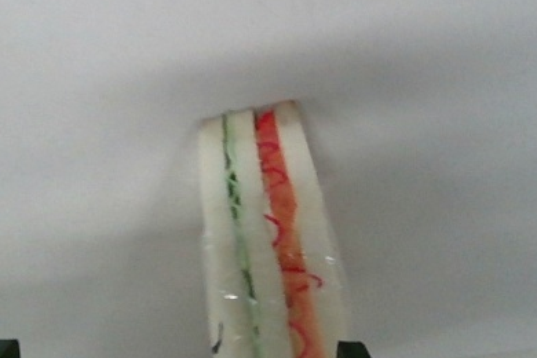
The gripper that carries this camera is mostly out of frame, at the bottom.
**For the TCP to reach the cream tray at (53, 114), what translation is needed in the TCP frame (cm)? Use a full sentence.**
Measured from the fingertips in the gripper frame, the cream tray at (53, 114) lies 6.7 cm left, 6.6 cm up and 10.0 cm forward.

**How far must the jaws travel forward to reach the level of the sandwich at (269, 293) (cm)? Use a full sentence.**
To be level with the sandwich at (269, 293), the gripper must still advance 2.3 cm.

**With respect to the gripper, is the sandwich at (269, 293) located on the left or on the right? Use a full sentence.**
For alignment with the sandwich at (269, 293), the direction of travel is right.

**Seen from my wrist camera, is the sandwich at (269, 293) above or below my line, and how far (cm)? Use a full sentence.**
In the wrist camera image, the vertical offset of the sandwich at (269, 293) from the gripper's pointing line is 0.8 cm up.

